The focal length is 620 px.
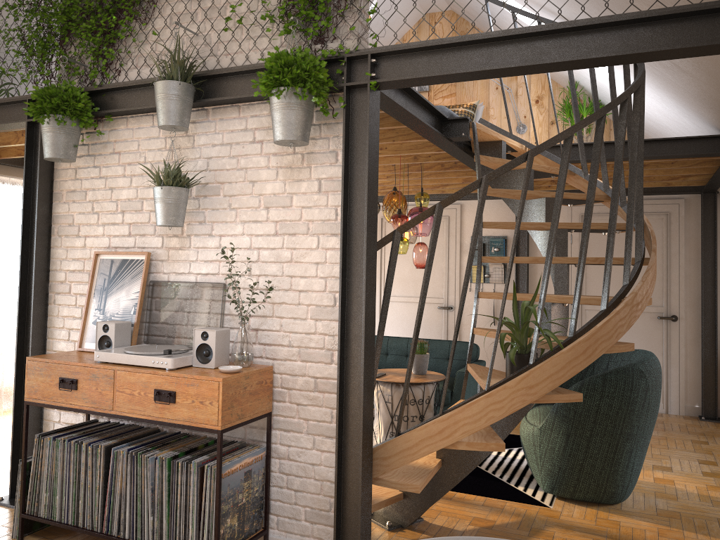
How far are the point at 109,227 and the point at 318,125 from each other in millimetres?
1487

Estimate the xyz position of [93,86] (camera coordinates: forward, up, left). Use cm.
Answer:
(377, 95, 161)

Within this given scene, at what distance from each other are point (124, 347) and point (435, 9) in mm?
6120

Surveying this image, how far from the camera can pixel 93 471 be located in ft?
10.2

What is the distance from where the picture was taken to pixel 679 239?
21.9ft

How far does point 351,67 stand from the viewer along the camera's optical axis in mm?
3069

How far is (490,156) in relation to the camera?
4.62 metres

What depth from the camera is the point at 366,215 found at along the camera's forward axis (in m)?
2.94

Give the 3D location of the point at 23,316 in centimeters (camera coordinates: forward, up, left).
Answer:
(389, -45, 210)

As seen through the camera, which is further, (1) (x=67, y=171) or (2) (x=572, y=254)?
(2) (x=572, y=254)

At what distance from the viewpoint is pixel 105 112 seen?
365 cm

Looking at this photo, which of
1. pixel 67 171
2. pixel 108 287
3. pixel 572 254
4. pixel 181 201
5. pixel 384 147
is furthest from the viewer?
pixel 572 254

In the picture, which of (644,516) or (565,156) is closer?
(565,156)

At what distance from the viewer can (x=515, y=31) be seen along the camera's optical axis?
2.75 m

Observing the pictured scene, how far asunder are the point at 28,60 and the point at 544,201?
11.4 feet

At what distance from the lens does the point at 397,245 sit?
125 inches

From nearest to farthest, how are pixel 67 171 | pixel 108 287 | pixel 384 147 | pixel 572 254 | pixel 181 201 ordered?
pixel 181 201, pixel 108 287, pixel 67 171, pixel 384 147, pixel 572 254

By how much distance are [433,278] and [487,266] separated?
696 millimetres

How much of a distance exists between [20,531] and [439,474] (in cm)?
224

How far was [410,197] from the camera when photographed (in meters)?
7.88

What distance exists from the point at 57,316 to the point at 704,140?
4645 millimetres

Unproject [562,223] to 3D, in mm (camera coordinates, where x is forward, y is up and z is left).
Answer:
(4002, 126, -1303)

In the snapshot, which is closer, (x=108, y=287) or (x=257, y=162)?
(x=257, y=162)
